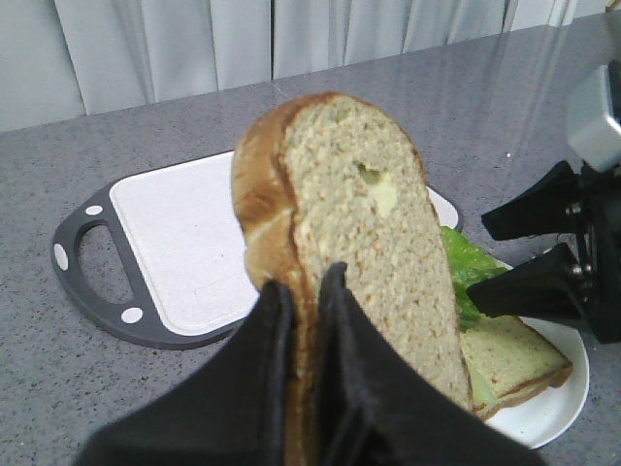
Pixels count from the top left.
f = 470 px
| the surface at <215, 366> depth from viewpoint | 8.0 centimeters |
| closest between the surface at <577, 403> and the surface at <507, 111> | the surface at <577, 403> |
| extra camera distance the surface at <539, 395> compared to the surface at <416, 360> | 15.7 centimeters |
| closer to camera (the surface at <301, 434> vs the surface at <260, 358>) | the surface at <260, 358> |
